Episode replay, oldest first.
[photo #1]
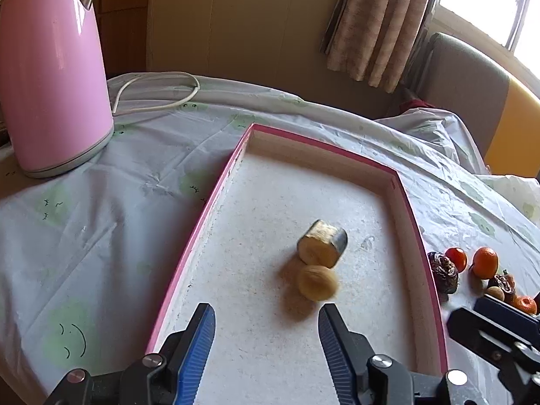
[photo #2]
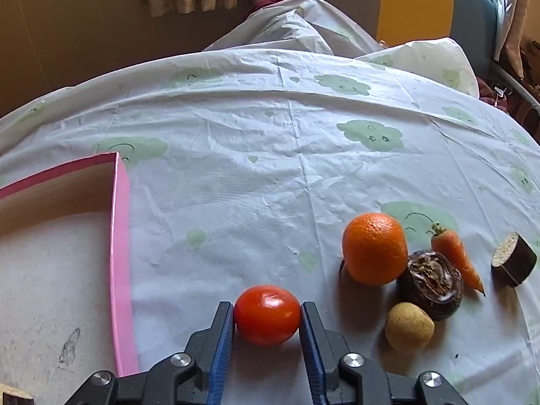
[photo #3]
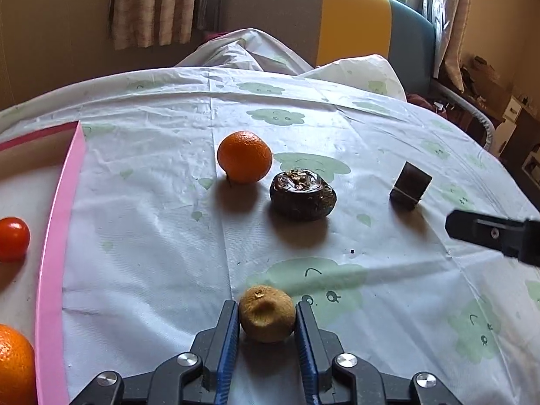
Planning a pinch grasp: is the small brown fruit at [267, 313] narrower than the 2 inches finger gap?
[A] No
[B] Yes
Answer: B
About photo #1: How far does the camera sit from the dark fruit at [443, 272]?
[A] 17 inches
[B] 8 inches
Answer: B
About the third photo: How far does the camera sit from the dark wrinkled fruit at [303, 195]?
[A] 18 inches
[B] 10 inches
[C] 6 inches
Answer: C
